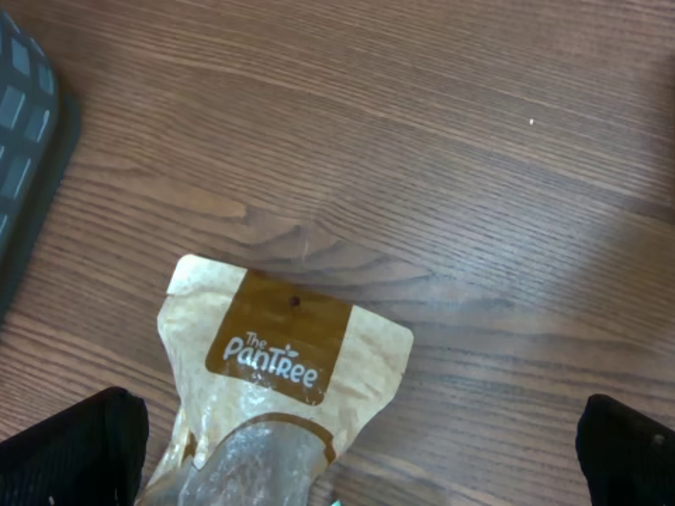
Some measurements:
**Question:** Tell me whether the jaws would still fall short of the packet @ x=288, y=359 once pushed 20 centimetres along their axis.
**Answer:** no

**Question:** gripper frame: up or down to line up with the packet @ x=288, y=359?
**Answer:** down

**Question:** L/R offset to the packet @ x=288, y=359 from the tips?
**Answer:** left 4 centimetres

